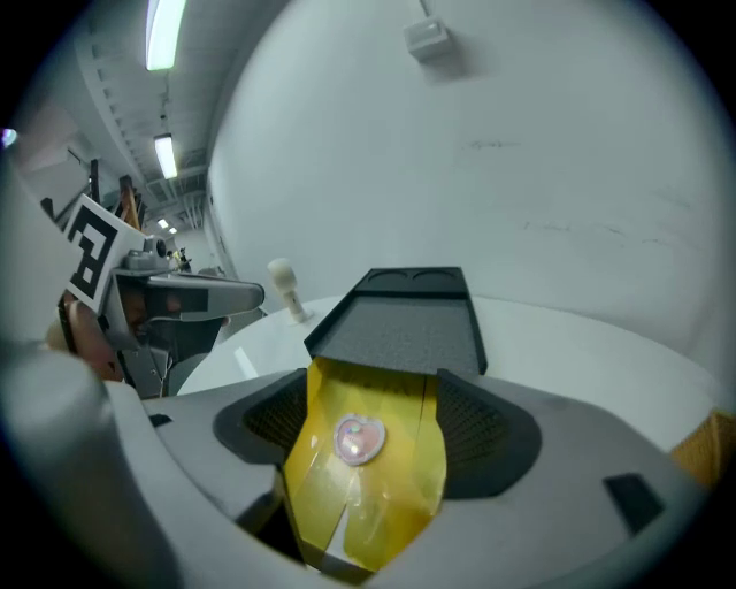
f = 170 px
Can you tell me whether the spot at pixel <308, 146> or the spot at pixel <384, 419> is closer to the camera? the spot at pixel <384, 419>
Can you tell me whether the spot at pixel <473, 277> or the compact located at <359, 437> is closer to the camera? the compact located at <359, 437>
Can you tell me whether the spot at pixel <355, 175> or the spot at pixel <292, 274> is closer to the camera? the spot at pixel <292, 274>
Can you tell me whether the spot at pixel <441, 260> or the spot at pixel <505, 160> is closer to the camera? the spot at pixel <505, 160>
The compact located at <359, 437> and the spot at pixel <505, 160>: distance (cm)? about 49.1 cm
